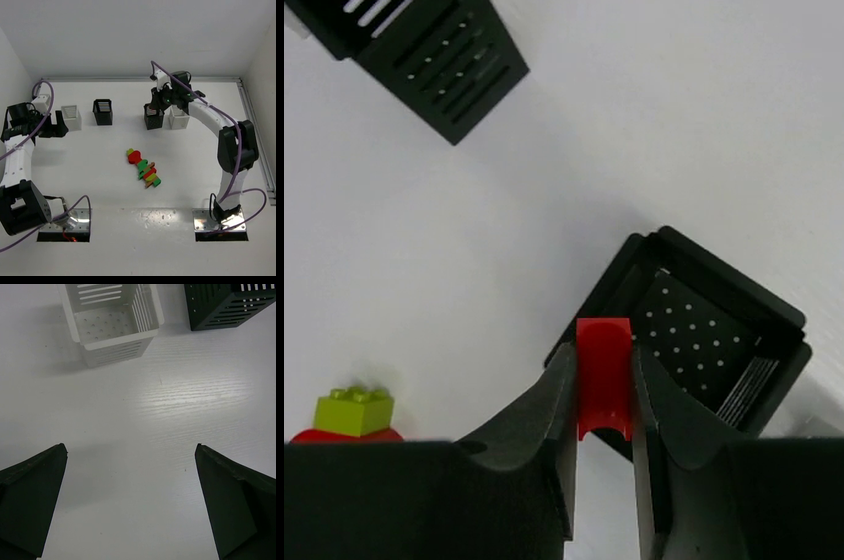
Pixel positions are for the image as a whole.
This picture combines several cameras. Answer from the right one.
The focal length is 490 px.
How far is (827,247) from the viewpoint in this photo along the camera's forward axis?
0.904 ft

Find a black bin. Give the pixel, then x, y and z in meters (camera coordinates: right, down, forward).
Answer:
[703,335], at (0.084, 0.033, 0.284)

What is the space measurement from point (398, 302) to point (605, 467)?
0.174 m

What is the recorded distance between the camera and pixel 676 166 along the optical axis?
0.303 metres

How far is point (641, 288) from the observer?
27.3 centimetres

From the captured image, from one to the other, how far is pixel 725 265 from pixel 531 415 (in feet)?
0.399

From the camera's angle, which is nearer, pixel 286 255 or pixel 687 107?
pixel 687 107

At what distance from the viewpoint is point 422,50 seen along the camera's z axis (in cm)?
25.8

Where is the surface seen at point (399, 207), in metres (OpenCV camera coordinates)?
(-0.112, -0.049, 0.345)

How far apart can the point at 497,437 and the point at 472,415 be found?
0.247 metres

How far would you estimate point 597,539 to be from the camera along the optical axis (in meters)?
0.288

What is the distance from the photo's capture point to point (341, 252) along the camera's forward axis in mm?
352

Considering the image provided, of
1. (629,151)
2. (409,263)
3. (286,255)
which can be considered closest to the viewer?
(629,151)

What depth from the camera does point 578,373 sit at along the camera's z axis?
0.426 ft

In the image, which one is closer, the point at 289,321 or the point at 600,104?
the point at 600,104

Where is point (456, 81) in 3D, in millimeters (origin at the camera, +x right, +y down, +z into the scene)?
(-63, -117, 293)

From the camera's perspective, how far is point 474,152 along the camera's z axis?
0.337m

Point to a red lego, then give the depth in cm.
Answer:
(606, 383), 13.7 cm

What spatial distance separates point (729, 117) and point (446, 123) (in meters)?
0.181
